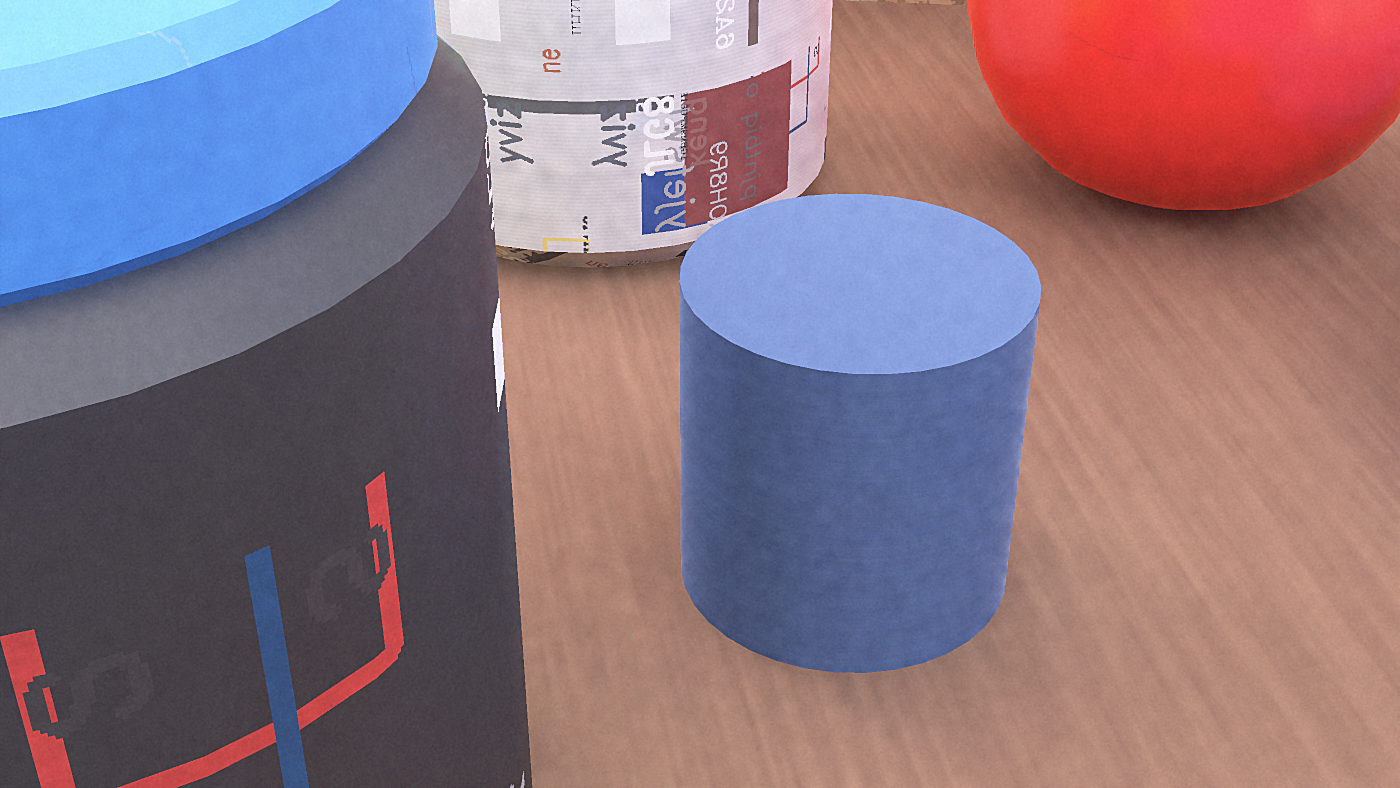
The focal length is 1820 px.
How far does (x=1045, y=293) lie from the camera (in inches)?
11.12

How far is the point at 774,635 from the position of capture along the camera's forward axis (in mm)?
210

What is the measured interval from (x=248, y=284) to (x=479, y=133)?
1.19 inches

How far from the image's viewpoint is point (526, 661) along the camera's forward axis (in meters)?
0.212

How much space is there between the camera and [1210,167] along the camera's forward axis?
277 mm

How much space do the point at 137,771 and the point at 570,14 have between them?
0.512 feet

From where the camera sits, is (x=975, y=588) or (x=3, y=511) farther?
(x=975, y=588)

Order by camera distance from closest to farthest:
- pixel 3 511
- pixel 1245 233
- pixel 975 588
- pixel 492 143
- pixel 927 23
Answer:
1. pixel 3 511
2. pixel 975 588
3. pixel 492 143
4. pixel 1245 233
5. pixel 927 23

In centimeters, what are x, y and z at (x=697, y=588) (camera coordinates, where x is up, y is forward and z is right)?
(-2.3, 21.8, 0.0)

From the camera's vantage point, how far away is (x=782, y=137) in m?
0.286

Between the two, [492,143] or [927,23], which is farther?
[927,23]

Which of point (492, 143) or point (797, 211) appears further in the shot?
point (492, 143)

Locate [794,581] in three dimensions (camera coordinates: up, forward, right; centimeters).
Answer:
(-2.1, 20.4, 1.1)

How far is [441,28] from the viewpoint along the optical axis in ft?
0.873

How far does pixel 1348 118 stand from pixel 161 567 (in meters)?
0.210

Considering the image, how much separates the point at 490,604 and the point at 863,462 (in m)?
0.053

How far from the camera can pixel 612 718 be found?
204 mm

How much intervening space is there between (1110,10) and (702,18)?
0.060 meters

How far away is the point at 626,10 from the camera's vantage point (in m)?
0.259

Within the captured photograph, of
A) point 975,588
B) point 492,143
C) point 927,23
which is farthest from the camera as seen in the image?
point 927,23

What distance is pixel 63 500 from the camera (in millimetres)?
114

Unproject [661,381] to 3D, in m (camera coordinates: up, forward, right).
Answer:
(0.002, 0.261, -0.006)

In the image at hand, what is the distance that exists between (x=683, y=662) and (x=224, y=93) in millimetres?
115
